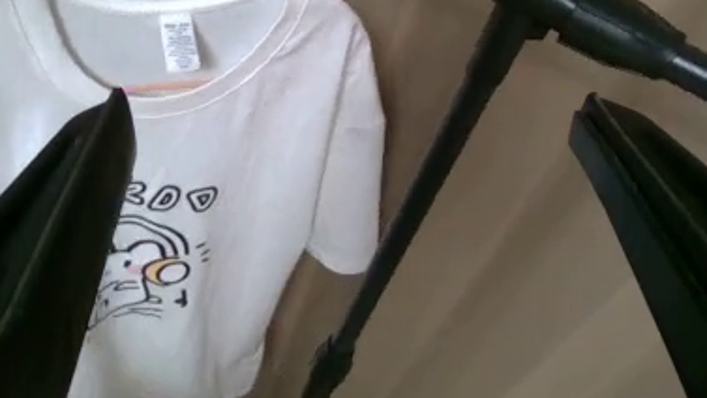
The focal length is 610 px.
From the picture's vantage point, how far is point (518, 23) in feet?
0.978

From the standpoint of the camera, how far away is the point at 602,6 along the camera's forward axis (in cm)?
27.9

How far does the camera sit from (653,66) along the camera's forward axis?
0.931ft

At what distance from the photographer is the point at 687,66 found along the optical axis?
0.921ft

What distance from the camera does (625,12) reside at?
28.0 cm
